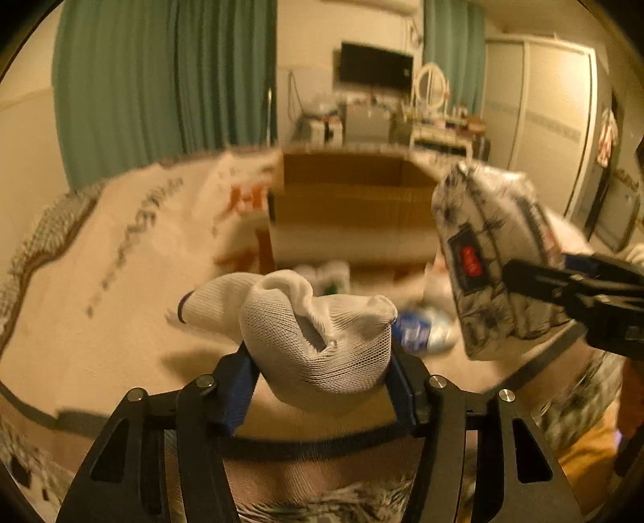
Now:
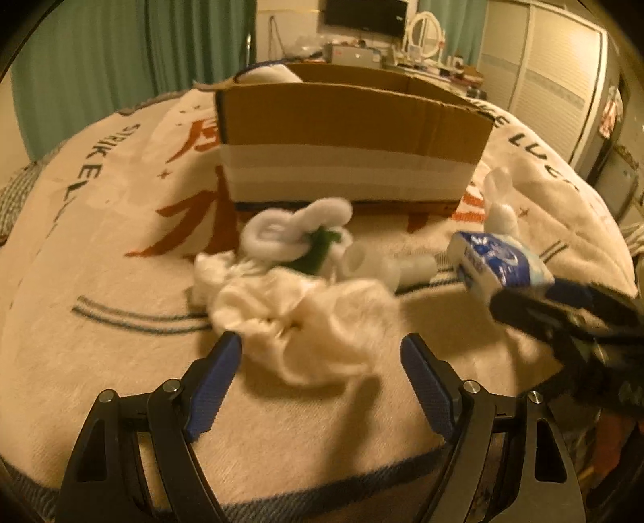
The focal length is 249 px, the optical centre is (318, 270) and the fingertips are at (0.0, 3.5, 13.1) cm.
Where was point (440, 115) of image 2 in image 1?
[411, 207]
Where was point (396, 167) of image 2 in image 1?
[382, 241]
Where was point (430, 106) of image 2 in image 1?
[402, 203]
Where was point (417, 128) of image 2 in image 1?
[395, 218]
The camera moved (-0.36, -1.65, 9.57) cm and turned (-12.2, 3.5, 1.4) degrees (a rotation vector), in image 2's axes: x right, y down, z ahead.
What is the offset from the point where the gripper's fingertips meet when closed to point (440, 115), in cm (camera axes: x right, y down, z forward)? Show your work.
In image 1: (411, 207)
Lens distortion: too large to triangulate
Depth ≈ 13.5 cm
Right of the camera ≈ 8.6 cm
Down from the camera ≈ -11.0 cm
From the fingertips = (right, down, depth) − fingertips = (8.6, -11.0, 13.5) − (0.0, 3.5, 13.1) = (8.6, -14.5, 0.4) cm
If I closed now, would that point be between the fingertips? no
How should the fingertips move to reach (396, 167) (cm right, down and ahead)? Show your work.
In image 1: (382, 241)
Lens distortion: too large to triangulate
Depth ≈ 16.8 cm
Right of the camera ≈ 5.8 cm
Down from the camera ≈ -7.7 cm
From the fingertips = (right, down, depth) − fingertips = (5.8, -7.7, 16.8) − (0.0, 3.5, 13.1) = (5.8, -11.2, 3.7) cm
If I closed now, would that point be between the fingertips? no
